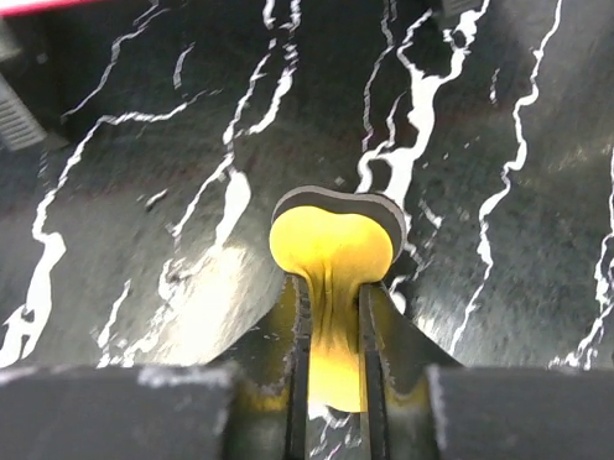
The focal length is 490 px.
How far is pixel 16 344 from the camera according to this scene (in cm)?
18.9

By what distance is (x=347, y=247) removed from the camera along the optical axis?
4.87 inches

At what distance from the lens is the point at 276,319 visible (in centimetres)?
10.3

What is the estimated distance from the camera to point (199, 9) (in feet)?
0.60

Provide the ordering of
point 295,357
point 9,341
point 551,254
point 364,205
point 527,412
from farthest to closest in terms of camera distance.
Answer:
point 9,341 → point 551,254 → point 364,205 → point 295,357 → point 527,412

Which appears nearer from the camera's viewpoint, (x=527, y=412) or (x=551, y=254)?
(x=527, y=412)

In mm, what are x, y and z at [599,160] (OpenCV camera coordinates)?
(106, -25, 166)

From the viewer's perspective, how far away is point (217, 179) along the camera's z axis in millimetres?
181

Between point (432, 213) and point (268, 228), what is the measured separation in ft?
0.20

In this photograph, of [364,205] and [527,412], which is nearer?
[527,412]

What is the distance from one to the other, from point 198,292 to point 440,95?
0.11 m

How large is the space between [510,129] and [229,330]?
12.6 cm

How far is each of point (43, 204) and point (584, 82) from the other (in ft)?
0.68

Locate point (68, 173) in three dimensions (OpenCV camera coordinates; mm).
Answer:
(-89, -21, 188)

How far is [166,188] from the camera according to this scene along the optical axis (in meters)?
0.18

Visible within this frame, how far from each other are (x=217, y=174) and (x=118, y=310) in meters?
0.06

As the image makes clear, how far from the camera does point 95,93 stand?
18.7cm

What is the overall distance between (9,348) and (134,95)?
10.5cm

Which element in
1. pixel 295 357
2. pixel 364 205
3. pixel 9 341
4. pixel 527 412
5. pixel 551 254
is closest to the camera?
pixel 527 412

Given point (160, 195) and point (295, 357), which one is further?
point (160, 195)

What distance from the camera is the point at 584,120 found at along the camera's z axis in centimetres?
16.7

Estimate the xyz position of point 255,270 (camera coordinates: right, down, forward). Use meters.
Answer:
(-0.018, 0.015, 0.179)

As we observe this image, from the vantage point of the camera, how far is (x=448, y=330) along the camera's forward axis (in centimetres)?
17.1
